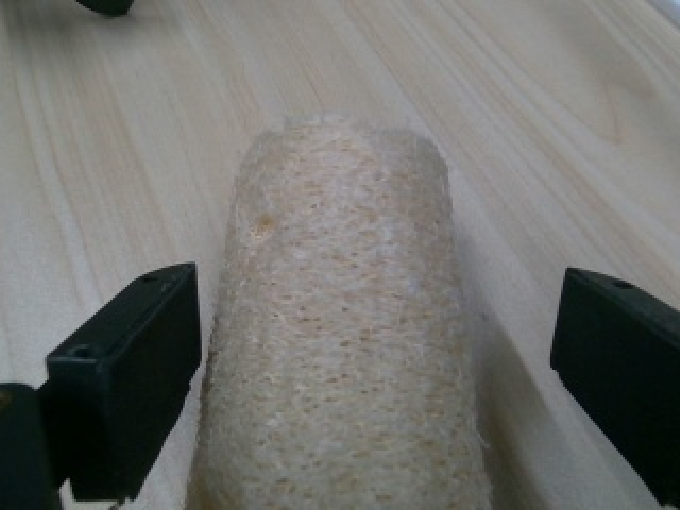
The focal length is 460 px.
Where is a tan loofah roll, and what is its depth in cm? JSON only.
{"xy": [338, 417], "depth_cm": 6.2}
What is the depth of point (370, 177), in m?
0.078
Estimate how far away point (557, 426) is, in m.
0.107
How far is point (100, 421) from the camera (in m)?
0.060
